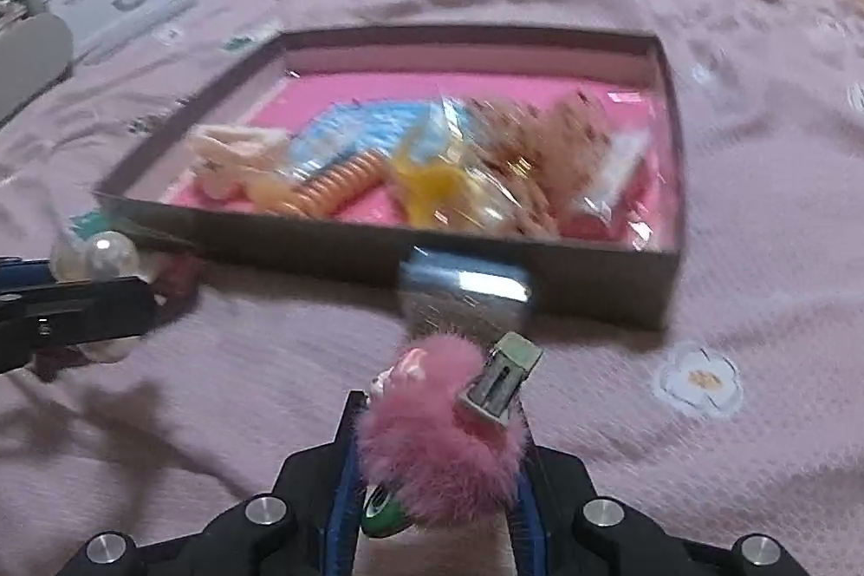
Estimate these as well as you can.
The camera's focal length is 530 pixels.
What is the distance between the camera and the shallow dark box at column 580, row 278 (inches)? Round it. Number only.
7
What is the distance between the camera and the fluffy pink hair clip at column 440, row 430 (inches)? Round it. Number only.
4
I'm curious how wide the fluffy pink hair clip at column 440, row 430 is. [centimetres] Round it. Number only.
3
